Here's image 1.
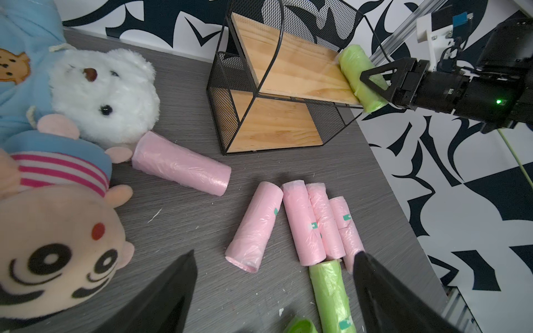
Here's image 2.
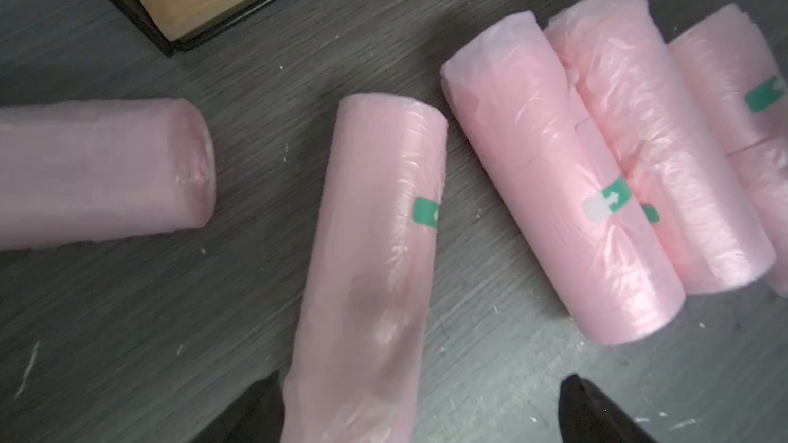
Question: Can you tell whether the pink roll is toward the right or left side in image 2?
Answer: right

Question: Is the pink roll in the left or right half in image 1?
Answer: left

